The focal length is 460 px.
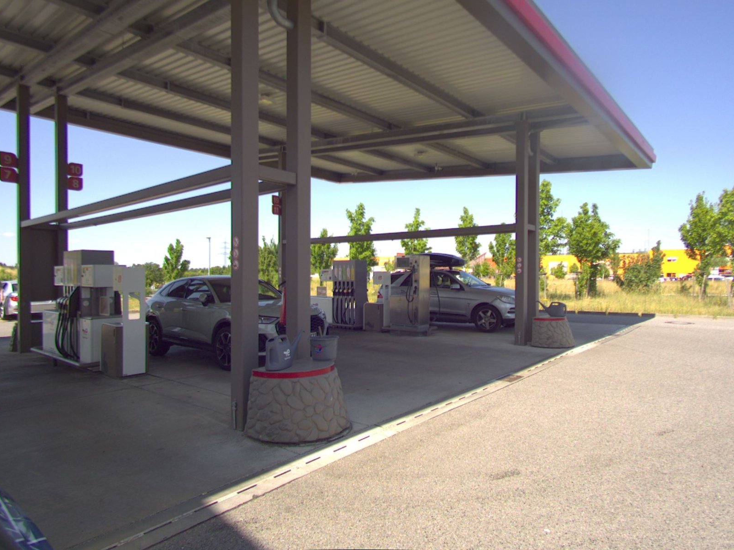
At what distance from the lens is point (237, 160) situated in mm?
4348

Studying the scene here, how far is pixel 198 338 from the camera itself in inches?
308

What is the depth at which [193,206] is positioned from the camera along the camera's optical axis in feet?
21.1

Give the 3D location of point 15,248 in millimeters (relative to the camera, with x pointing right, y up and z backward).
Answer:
(-7395, 545, -9565)

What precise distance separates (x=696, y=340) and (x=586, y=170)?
611 centimetres

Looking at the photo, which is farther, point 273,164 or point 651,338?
point 651,338

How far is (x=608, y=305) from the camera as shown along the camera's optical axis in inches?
860

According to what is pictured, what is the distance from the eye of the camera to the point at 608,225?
29.1 m

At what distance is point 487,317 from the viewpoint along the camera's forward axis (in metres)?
12.2

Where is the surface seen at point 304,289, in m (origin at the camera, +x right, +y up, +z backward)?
(-0.67, -0.16, -4.91)

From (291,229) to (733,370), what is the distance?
22.5 ft

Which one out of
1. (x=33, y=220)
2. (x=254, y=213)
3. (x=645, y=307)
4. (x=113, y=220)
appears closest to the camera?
(x=254, y=213)

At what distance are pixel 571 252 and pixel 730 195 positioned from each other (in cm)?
789

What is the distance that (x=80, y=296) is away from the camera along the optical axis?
25.1ft

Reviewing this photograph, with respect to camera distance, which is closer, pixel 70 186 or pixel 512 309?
pixel 70 186

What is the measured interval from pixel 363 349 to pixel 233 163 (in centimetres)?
596

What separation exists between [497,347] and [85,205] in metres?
7.85

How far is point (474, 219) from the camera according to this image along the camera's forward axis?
28.0m

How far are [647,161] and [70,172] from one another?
1456cm

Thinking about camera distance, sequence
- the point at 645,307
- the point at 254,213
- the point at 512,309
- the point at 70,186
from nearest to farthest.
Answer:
1. the point at 254,213
2. the point at 70,186
3. the point at 512,309
4. the point at 645,307

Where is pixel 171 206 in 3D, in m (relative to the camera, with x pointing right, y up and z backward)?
(-2.84, 0.97, -6.63)

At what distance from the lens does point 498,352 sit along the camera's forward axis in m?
8.94
